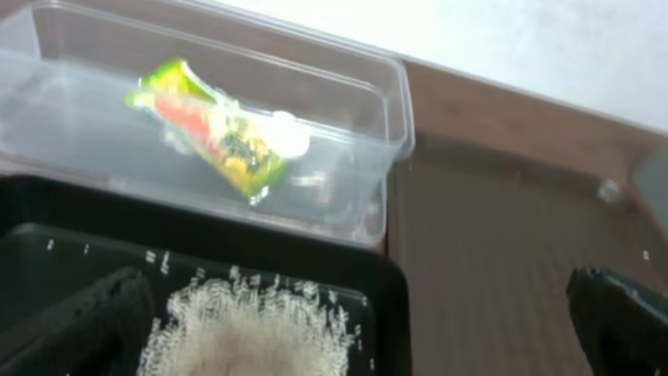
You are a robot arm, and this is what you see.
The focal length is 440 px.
How far forward of the tool tip is the black tray at (34, 235), along the tool axis?
A: 25 cm B: 40 cm C: 9 cm D: 15 cm
Answer:
D
In image terms, is the black tray at (34, 235) left of the end effector?
A: No B: Yes
Answer:
B
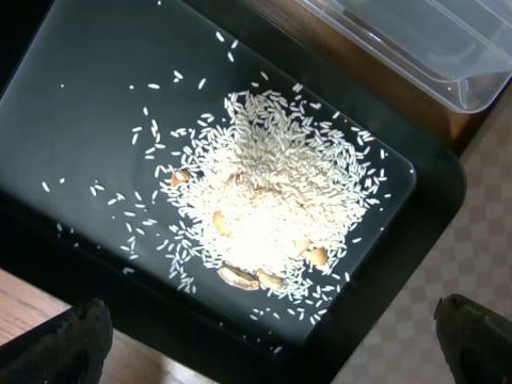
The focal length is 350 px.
How far forward of the tool tip is the black tray at (173, 320), along the tool axis?
A: 5 cm B: 9 cm C: 2 cm
Answer:
B
In image terms, is the black tray at (173, 320) left of the end effector?
A: Yes B: No
Answer:
A
